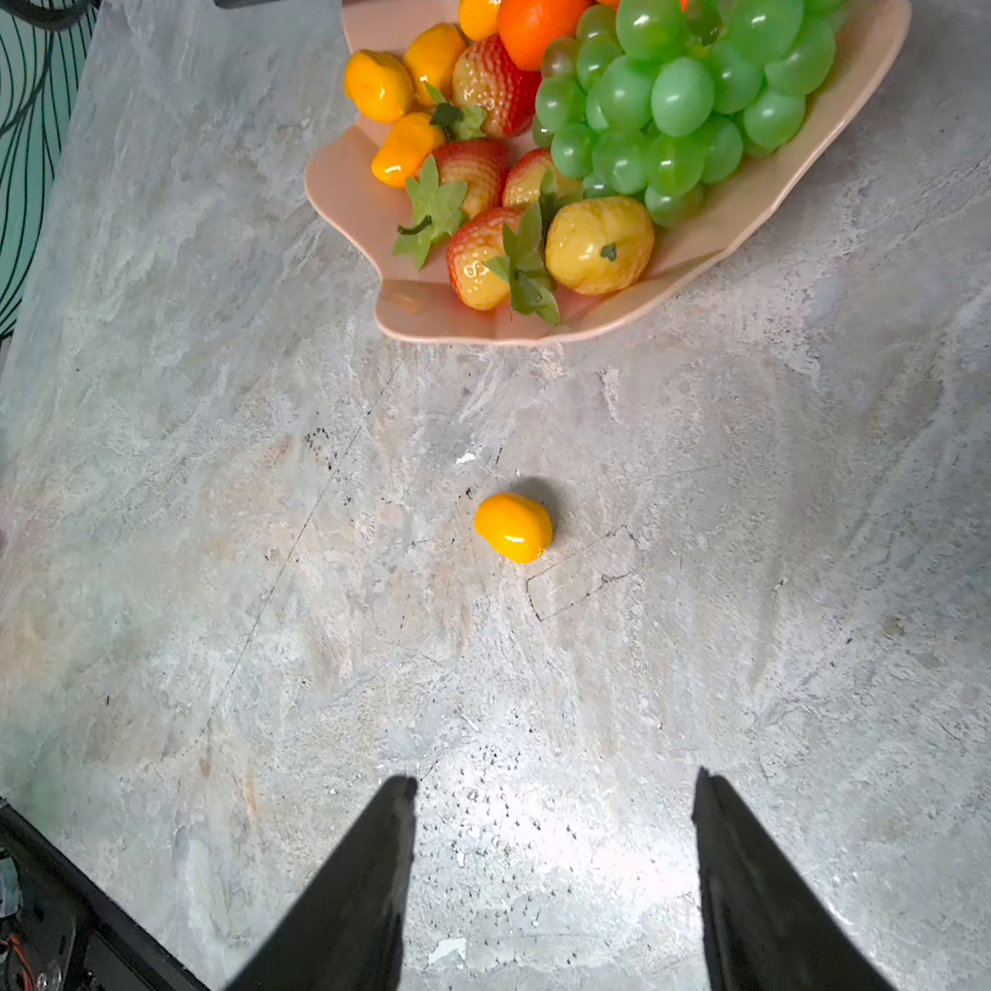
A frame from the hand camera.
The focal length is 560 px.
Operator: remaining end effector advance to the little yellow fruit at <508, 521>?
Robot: 0.145 meters.
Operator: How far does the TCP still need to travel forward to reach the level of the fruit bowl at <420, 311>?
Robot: 0.174 meters.
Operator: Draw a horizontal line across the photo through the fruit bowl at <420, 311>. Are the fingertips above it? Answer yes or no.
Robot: No.
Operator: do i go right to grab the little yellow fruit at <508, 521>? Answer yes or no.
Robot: No.
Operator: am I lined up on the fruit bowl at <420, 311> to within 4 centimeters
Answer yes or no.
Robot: No.
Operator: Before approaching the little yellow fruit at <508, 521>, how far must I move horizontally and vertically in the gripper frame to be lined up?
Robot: 0.016 meters to the left and 0.029 meters down.
